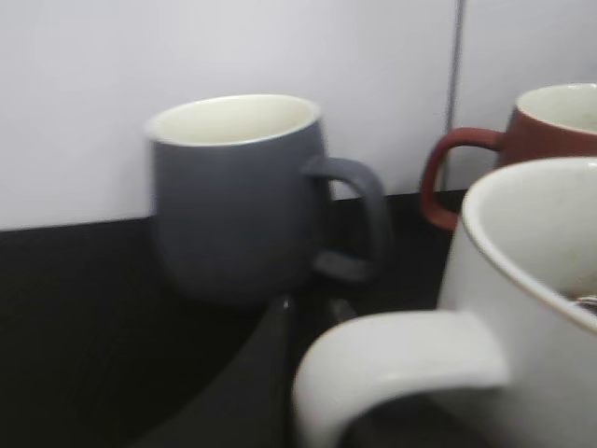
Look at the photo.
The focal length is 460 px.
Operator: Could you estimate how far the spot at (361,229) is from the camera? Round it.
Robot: Roughly 26 cm.
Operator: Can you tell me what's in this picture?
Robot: A blurry close-up shows some mugs in different colours on a dark surface in front of a pale wall.
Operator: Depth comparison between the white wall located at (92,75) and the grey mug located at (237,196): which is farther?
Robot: That would be the white wall.
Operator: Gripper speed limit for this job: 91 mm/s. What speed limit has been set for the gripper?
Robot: The gripper speed limit is 91 mm/s.
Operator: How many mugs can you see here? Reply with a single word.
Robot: Three
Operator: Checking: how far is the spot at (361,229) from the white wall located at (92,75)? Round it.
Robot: It comes to 18 cm.
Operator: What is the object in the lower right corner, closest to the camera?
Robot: A white mug
